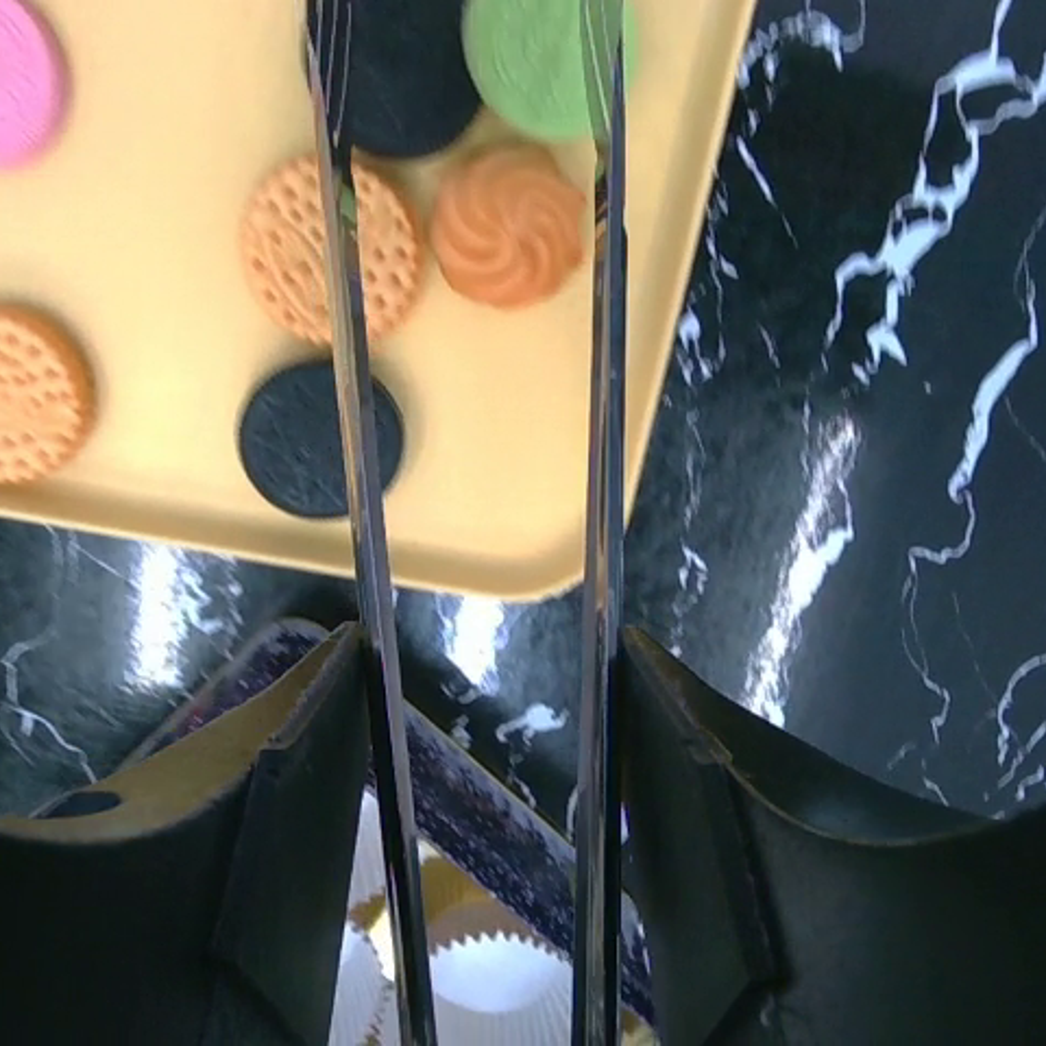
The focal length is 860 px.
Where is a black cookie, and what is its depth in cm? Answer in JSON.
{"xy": [299, 436], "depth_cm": 23.5}
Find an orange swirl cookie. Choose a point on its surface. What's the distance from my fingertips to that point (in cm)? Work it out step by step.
Where the fingertips would meet: pixel (488, 643), depth ≈ 14.9 cm
Orange swirl cookie: pixel (508, 223), depth ≈ 21.7 cm
Ahead = object depth - fingertip depth = 21.7 - 14.9 = 6.8 cm
Right of the fingertips ≈ 0.4 cm
Down from the fingertips ≈ -9.8 cm
Distance = sqrt(ahead^2 + right^2 + down^2) = sqrt(6.8^2 + 0.4^2 + (-9.8)^2) = 11.9 cm
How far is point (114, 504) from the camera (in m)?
0.249
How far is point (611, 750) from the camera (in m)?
0.128
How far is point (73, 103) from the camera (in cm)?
21.8
